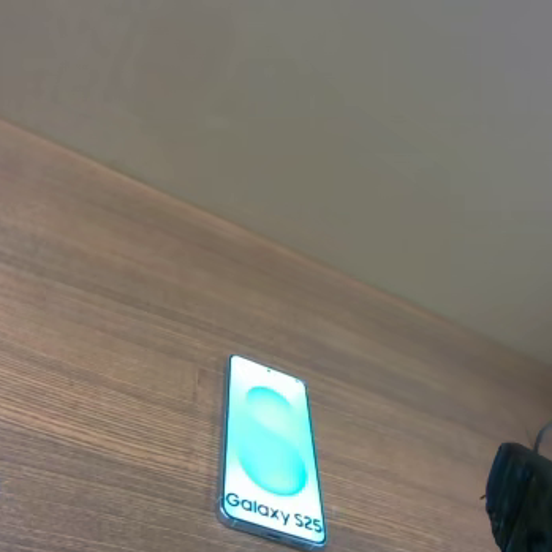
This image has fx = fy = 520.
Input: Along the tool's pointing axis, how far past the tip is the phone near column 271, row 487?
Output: 15.6 centimeters
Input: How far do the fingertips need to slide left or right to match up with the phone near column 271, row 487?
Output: 1.4 centimeters to the right
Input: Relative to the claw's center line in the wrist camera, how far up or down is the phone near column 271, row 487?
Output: 17.7 centimeters down
